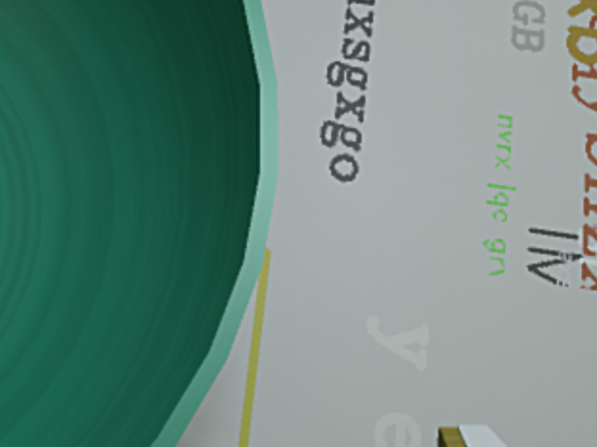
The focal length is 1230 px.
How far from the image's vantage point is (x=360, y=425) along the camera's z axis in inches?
9.95

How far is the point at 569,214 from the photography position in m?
0.274

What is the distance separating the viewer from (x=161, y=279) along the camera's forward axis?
0.222 meters

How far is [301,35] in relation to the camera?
0.278 metres

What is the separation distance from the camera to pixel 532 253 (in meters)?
0.270

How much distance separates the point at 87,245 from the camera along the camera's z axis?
0.240 m

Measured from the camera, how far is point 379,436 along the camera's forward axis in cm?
25.3
